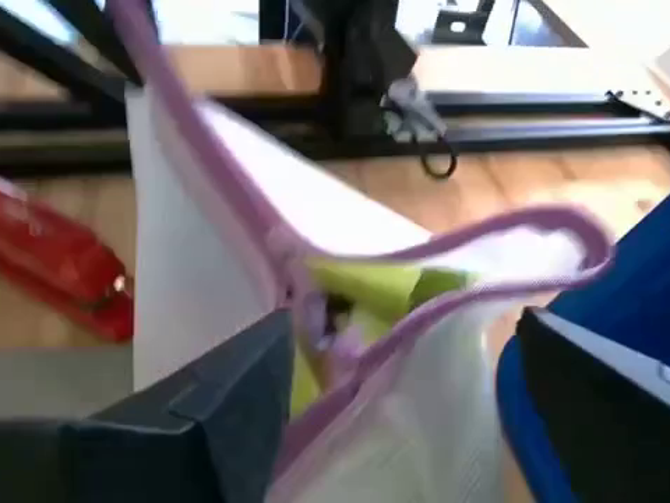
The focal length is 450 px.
Between the spot at pixel (378, 41) and the spot at pixel (48, 242), the one more in the foreground is the spot at pixel (48, 242).
The spot at pixel (88, 155) lies at a distance from the spot at pixel (352, 112) of about 8.1 inches.
Checking the spot at pixel (586, 362) against the spot at pixel (88, 155), the farther from the camera turns out to be the spot at pixel (88, 155).
Of the spot at pixel (17, 80) and the spot at pixel (233, 426), the one nearer the lens is the spot at pixel (233, 426).
Relative to the camera, the spot at pixel (352, 112) sits at a depth of 14.8 inches.
The segment joining the spot at pixel (586, 362) and the spot at pixel (378, 41) has a length of 12.0 inches.
Taking depth into account, the spot at pixel (233, 426) and the spot at pixel (48, 242) are 9.2 inches apart.
